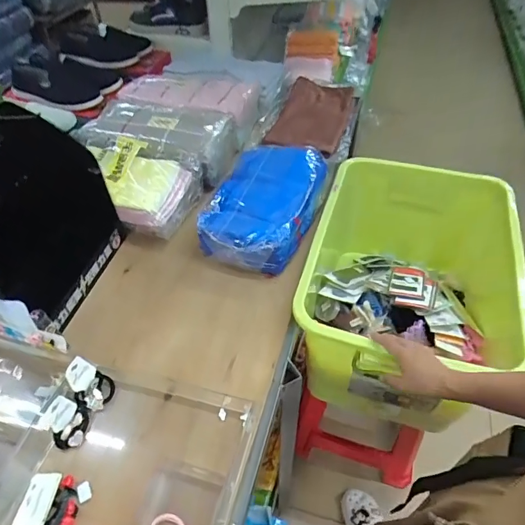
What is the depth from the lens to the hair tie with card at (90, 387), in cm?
64.5
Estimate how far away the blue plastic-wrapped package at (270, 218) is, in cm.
90.1
